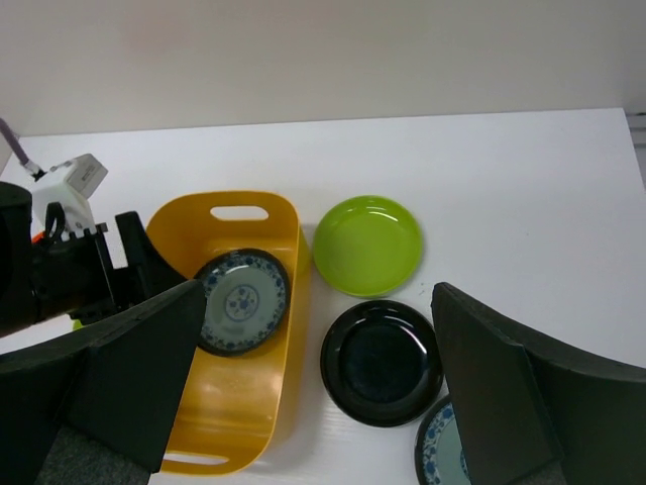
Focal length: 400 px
Question: Going by the photo, to move the yellow plastic bin seen at (238, 403) to where the lime green plate seen at (368, 243) is, would you go right or left?
1. right
2. left
Answer: 1

Question: On screen, must the yellow plastic bin seen at (238, 403) move down or up to reach the lime green plate seen at (368, 243)?
1. down
2. up
Answer: 2

Question: Would the gripper's fingertips be past the lime green plate seen at (368, 243) after a 390 mm push forward?
1. No
2. Yes
Answer: 2

